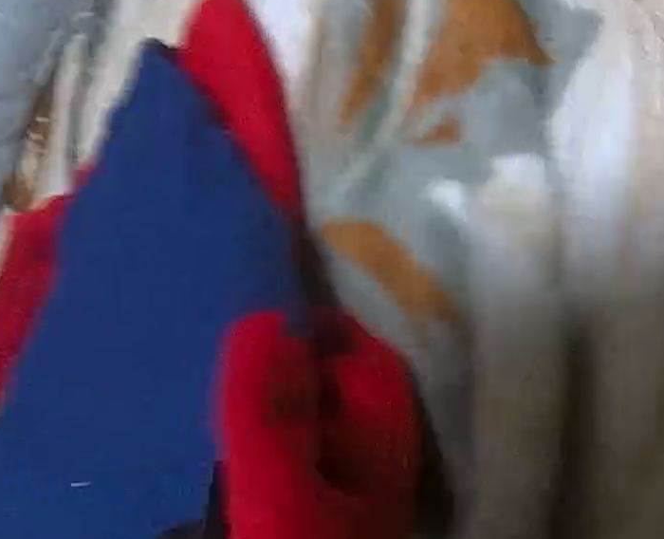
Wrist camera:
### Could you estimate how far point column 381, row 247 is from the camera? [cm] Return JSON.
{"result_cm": 12.5}

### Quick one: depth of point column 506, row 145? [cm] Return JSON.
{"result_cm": 9.2}

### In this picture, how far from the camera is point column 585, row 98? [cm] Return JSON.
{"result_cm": 8.7}

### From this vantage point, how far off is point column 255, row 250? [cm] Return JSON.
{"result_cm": 15.3}

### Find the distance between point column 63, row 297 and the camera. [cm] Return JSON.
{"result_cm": 27.1}

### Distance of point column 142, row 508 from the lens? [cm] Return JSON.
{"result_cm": 17.2}

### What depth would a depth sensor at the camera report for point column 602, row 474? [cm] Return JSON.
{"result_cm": 7.7}

